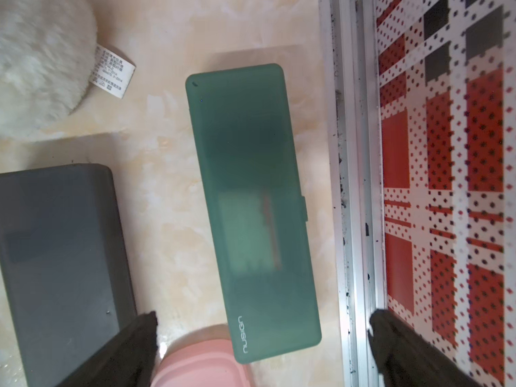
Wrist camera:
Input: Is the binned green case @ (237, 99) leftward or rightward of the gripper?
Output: Left!
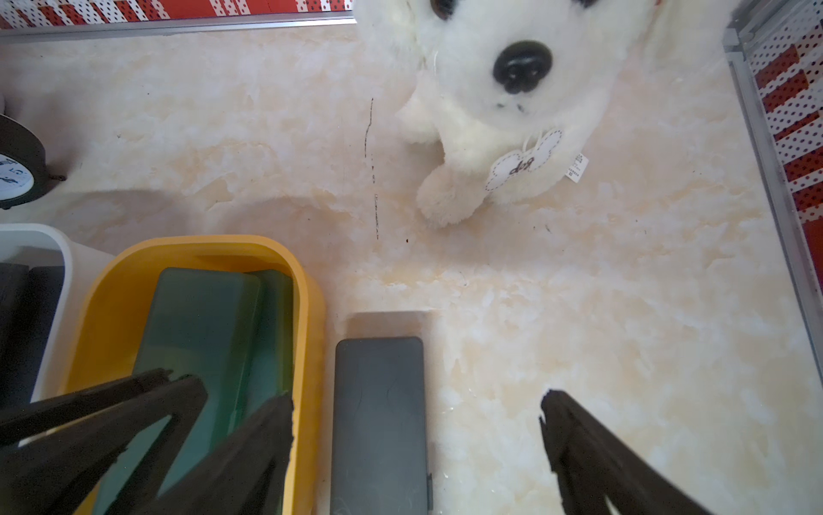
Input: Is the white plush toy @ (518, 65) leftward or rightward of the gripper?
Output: Right!
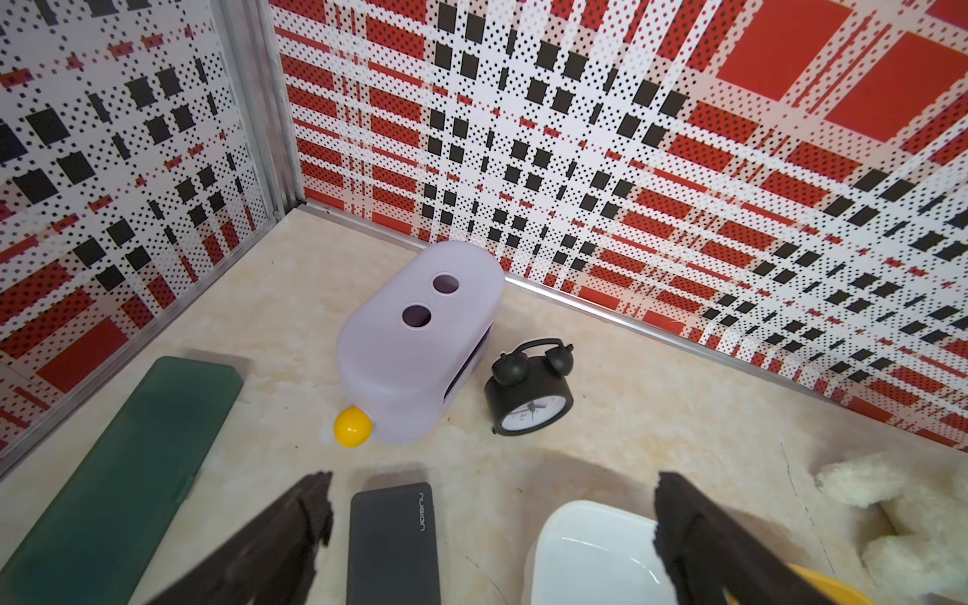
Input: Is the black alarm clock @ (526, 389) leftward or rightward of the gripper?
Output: Right!
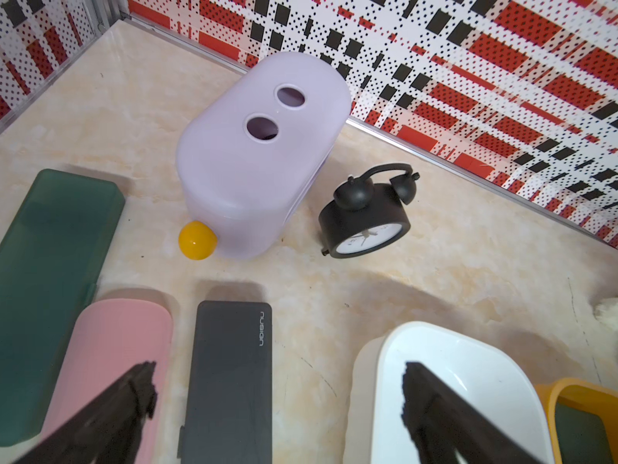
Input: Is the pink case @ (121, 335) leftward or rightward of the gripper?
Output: Left!
